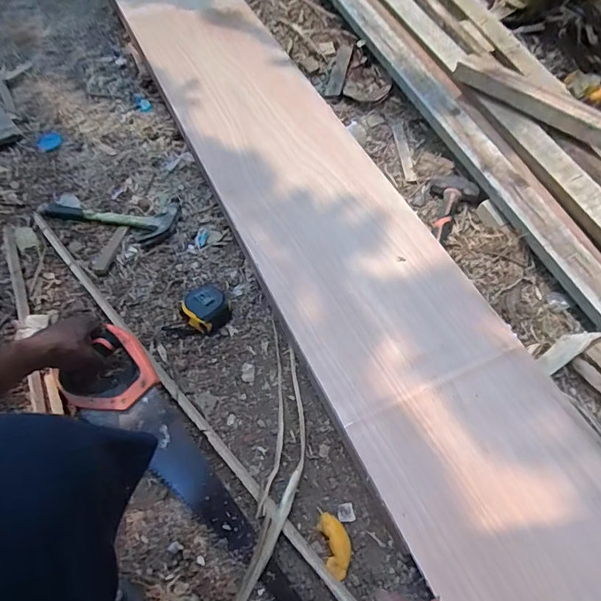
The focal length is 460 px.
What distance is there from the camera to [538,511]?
1.970 feet

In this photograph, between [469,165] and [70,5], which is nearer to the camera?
[469,165]

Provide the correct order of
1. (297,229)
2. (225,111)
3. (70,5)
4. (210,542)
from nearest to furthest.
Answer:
1. (210,542)
2. (297,229)
3. (225,111)
4. (70,5)

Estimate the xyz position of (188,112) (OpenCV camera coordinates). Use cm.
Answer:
(-25.1, -42.2, 106.2)

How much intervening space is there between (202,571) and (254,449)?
0.564ft

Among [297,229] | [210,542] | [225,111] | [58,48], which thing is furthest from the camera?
[58,48]

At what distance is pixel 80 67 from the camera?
4.144 feet

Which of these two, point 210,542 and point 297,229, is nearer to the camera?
point 210,542

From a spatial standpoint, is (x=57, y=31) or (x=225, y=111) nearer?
(x=225, y=111)

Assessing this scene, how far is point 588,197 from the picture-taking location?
86.6 cm

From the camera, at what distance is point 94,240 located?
3.045 ft

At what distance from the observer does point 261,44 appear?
125.8cm

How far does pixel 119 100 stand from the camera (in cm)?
119.4

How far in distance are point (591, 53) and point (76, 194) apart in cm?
123.0

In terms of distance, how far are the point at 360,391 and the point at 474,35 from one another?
3.064 ft

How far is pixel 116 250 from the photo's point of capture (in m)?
0.913

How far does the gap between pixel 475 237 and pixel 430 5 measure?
675mm

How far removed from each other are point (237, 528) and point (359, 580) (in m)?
0.177

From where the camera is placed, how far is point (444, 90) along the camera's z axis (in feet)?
3.391

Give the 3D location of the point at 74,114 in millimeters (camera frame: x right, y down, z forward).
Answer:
(-558, -458, 1171)

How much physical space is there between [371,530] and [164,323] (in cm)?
47.6

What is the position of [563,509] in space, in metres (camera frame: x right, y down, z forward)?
(0.349, 0.278, 0.600)

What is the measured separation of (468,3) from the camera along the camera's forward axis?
3.900 ft
